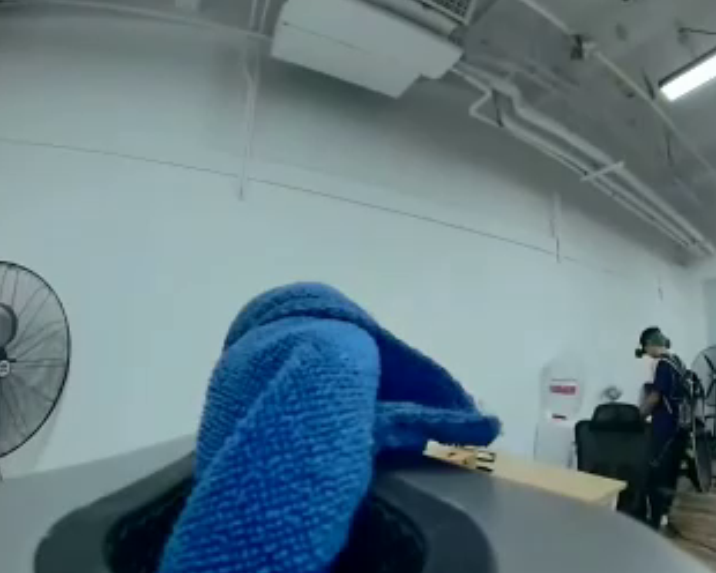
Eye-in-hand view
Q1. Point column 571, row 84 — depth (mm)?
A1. 2510 mm, roughly.

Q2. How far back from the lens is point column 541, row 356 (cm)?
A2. 263.3 cm, roughly.

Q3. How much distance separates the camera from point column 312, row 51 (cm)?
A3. The depth is 166.4 cm.

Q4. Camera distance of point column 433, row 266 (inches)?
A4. Roughly 87.0 in from the viewpoint.

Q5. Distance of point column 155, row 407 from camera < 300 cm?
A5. yes

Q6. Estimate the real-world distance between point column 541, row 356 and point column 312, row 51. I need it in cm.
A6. Just about 262.2 cm.

